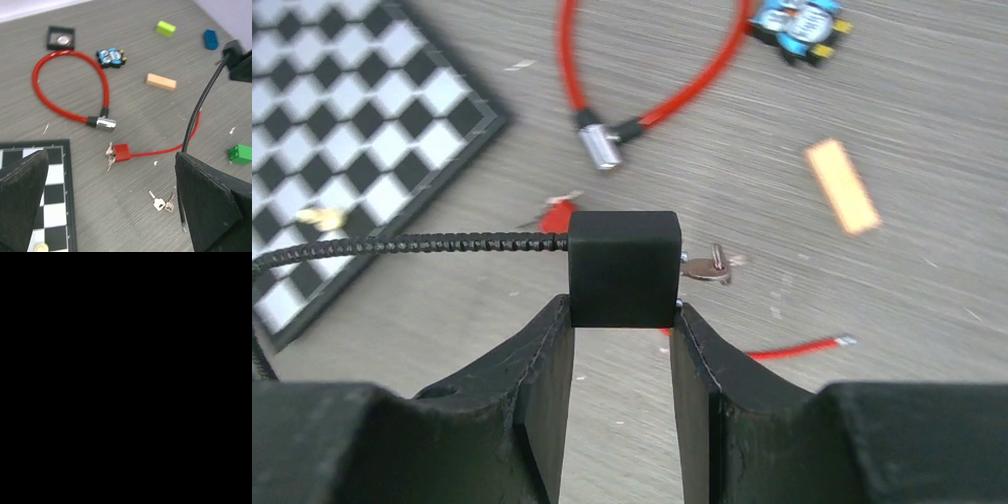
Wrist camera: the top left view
the depth at the tan wooden block at (161, 82)? Answer: 57 cm
In terms of depth, which comes first from the camera: the silver cylinder at (105, 123) or the blue toy car at (111, 57)? Answer: The silver cylinder
How much jaw opening does the blue toy car at (111, 57) require? Answer: 8 cm
Find the distance between the blue toy car at (111, 57) and the silver cylinder at (105, 123). Answer: 20 cm
